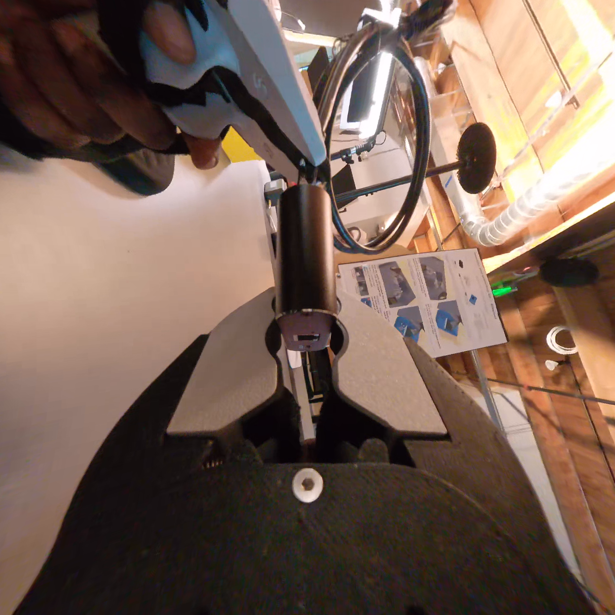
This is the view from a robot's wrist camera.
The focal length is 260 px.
### Give me the depth of the spot at [465, 43]. A rough figure will do. Reply in plain English.
Roughly 334 cm.

### Give me the depth of the spot at [7, 413]. A rough figure will do. Reply in plain English.
Roughly 11 cm.

### Give me the depth of the spot at [604, 398]. A rough figure will do. Reply in plain English.
Roughly 249 cm.

### Give me the depth of the spot at [250, 480]. A rough figure will do. Reply in plain English.
Roughly 5 cm.

